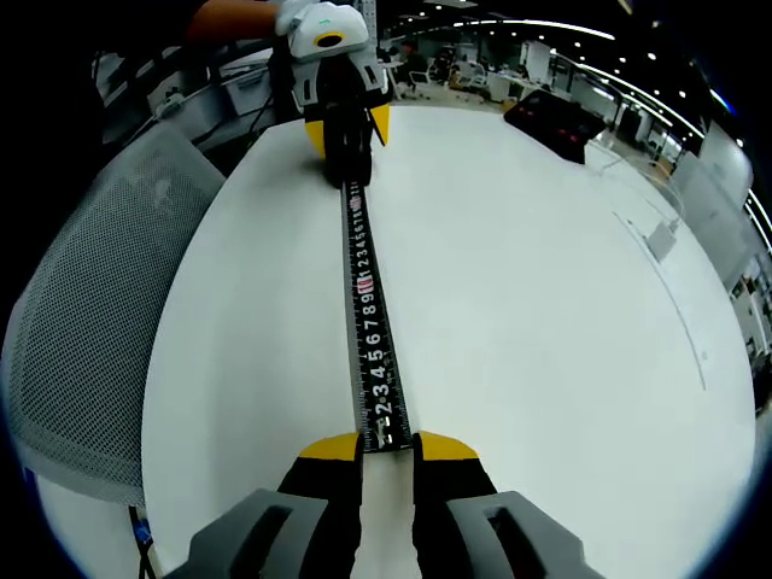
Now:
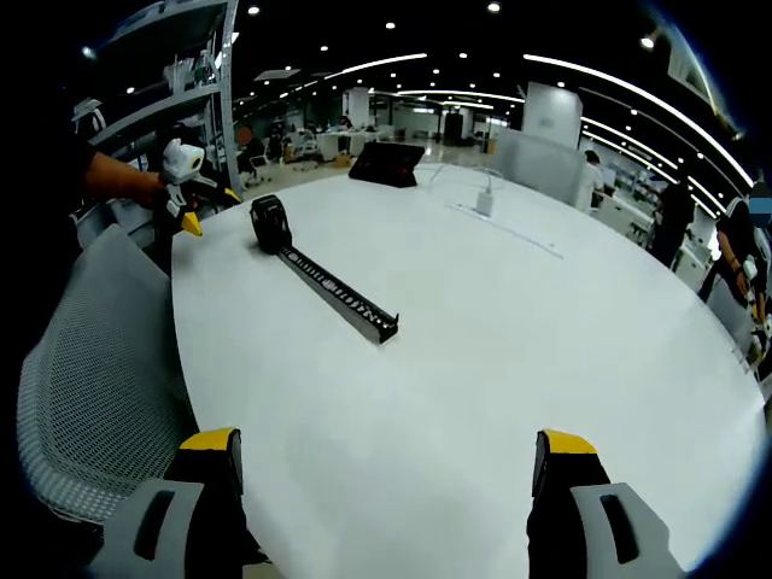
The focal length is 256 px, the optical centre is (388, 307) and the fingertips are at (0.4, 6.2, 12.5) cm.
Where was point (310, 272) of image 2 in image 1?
[358, 236]
